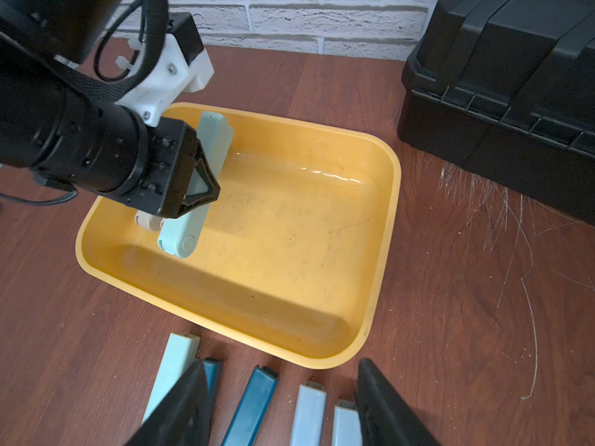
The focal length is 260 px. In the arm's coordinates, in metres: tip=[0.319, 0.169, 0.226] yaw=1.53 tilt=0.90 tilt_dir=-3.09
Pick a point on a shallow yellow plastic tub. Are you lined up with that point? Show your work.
Shallow yellow plastic tub: pixel (278, 278)
Going straight down, the gripper lands at: (306, 364)
Error right in the image ≈ -0.036 m
Error up in the image ≈ 0.089 m
Image right, in the arm's axes = (cos(yaw), sin(yaw)) = (cos(1.53), sin(1.53)) = (0.041, 0.999)
Image up, in the arm's axes = (-sin(yaw), cos(yaw)) = (-0.999, 0.041)
Move = error right · image right + error up · image up = -0.036 · (0.041, 0.999) + 0.089 · (-0.999, 0.041) = (-0.090, -0.032) m
Goal = tip + move = (0.319, 0.169) + (-0.090, -0.032) = (0.229, 0.137) m
Distance to move = √((-0.090)² + (-0.032)²) = 0.096 m
Lined up (within 0.02 m)? 0.096 ≥ 0.02, so no
